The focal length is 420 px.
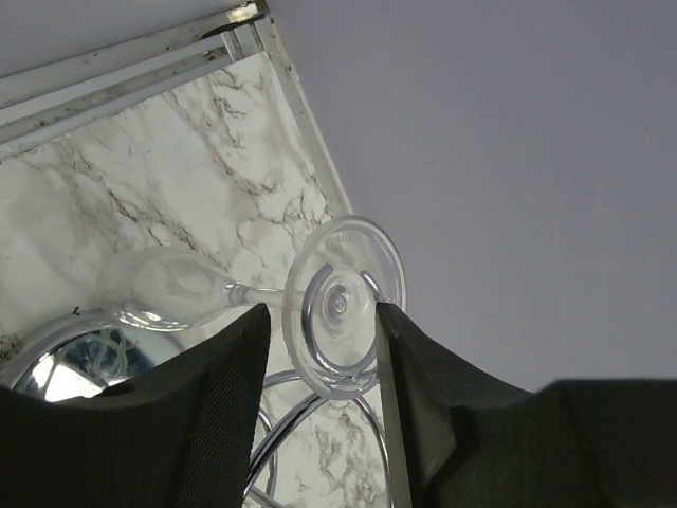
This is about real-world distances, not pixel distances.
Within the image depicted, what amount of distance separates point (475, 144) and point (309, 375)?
32.5 centimetres

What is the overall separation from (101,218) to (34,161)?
55mm

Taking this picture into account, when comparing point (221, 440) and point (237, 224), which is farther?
point (237, 224)

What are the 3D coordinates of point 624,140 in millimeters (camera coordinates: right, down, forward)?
(225, -95, 327)

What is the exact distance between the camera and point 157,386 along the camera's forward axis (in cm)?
7.5

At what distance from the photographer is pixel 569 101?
0.333 metres

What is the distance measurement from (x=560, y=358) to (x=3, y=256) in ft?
1.805

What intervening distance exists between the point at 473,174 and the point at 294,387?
30.3cm

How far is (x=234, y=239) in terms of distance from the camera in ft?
1.312

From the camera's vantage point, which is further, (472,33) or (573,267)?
(573,267)

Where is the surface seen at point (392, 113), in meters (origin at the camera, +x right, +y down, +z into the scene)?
(0.053, -0.152, 0.431)

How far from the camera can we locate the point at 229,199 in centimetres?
39.4

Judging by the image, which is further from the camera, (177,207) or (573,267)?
(573,267)

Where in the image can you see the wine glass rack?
(53, 370)

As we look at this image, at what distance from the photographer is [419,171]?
1.495 ft

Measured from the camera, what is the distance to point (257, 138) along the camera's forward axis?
1.365ft

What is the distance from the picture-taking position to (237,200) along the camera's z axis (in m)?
0.401

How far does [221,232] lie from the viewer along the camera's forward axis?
389 mm
